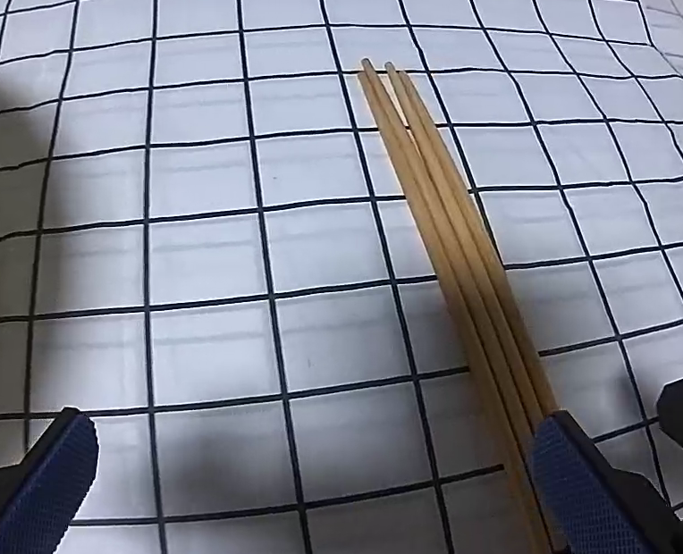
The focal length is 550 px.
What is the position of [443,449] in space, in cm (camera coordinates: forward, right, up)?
(18.4, 3.6, -6.1)

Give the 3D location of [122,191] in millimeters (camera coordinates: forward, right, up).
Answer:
(216, -92, 36)

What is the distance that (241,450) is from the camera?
6.93 inches

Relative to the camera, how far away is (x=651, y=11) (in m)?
0.322

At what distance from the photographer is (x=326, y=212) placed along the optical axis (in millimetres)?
223

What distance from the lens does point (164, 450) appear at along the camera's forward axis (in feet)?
0.564

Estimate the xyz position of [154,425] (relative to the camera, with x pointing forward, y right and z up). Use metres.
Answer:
(0.175, -0.064, -0.051)

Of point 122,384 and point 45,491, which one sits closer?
point 45,491

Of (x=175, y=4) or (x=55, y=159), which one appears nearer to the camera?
(x=55, y=159)

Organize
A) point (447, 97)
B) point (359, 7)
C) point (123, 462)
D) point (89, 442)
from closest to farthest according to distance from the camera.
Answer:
point (89, 442), point (123, 462), point (447, 97), point (359, 7)

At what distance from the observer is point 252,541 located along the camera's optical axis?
0.533 feet

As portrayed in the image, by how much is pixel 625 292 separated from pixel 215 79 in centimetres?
21.7

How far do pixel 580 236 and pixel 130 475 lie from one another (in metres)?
0.210

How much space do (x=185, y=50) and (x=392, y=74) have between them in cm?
10.7

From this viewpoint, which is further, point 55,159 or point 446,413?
point 55,159

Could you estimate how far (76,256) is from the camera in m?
0.200

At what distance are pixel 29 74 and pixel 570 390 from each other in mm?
299

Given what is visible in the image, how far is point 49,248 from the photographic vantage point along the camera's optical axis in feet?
0.656

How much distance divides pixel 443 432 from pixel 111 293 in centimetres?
13.3

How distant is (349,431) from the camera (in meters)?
0.184

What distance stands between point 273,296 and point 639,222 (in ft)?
0.589

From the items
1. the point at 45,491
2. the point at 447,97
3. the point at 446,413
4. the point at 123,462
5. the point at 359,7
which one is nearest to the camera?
the point at 45,491

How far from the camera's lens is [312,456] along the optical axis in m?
0.178
